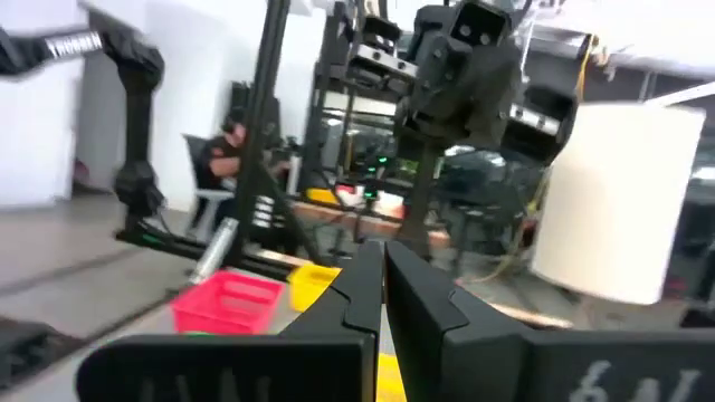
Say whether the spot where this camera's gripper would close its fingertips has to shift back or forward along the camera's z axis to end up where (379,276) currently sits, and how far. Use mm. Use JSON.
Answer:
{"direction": "back", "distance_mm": 29}

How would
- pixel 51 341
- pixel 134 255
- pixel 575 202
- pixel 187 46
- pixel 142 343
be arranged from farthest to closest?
pixel 187 46 → pixel 134 255 → pixel 575 202 → pixel 51 341 → pixel 142 343

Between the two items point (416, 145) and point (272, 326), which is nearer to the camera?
point (416, 145)

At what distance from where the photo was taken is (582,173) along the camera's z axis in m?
0.495

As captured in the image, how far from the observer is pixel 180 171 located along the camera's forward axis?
3712 mm

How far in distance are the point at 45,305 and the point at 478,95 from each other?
8.212ft

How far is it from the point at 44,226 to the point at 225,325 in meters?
3.668

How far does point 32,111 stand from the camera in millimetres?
3216

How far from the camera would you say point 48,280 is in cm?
218.6

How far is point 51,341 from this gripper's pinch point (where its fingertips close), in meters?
0.438

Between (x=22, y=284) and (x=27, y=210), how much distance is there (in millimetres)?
1791

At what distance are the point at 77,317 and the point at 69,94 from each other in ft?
8.701

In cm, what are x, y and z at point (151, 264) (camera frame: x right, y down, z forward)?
(-158.0, 49.3, 279.3)

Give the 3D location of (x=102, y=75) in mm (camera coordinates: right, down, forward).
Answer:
(-2626, -1307, 3722)

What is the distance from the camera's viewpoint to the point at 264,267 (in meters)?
0.776

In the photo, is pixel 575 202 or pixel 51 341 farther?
pixel 575 202

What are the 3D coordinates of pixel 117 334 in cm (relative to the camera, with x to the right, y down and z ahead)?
(-30.4, 17.2, 45.9)

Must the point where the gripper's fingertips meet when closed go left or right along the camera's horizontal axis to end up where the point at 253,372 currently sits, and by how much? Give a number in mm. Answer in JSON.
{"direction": "left", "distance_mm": 20}

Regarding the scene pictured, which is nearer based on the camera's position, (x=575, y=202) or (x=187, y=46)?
(x=575, y=202)

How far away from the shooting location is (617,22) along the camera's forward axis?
2902 mm

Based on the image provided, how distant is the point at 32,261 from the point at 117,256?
510 millimetres

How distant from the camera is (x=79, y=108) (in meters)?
3.679

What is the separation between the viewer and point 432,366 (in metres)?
0.066

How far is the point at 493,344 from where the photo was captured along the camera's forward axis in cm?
4.6

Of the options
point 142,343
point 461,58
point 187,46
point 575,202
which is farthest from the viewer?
point 187,46

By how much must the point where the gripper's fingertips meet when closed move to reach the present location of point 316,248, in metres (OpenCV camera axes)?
(-0.088, 0.079, 0.634)

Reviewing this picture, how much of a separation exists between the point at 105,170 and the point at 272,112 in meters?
3.893
